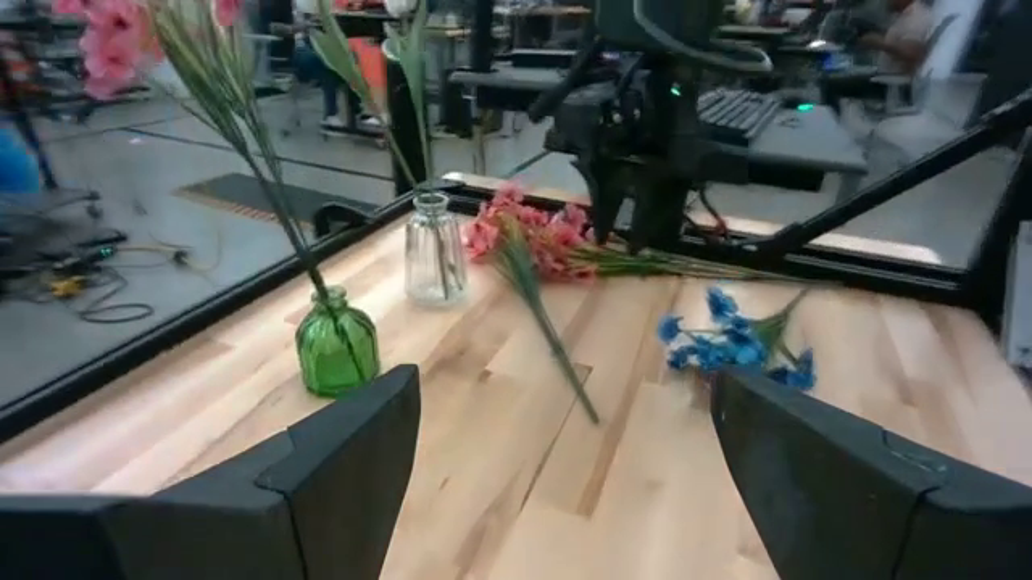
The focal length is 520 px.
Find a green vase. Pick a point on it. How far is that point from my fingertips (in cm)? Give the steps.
Where the fingertips would meet: pixel (569, 386), depth ~ 11.0 cm
Green vase: pixel (339, 363), depth ~ 41.5 cm
Forward = object depth - fingertip depth = 41.5 - 11.0 = 30.5 cm
Right of the fingertips ~ -15.4 cm
Down from the fingertips ~ 3.6 cm
Distance = sqrt(forward**2 + right**2 + down**2) = sqrt(30.5**2 + (-15.4)**2 + 3.6**2) = 34.4 cm
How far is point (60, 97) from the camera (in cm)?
296.1
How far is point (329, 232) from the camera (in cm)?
70.4
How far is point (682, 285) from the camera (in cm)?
61.0
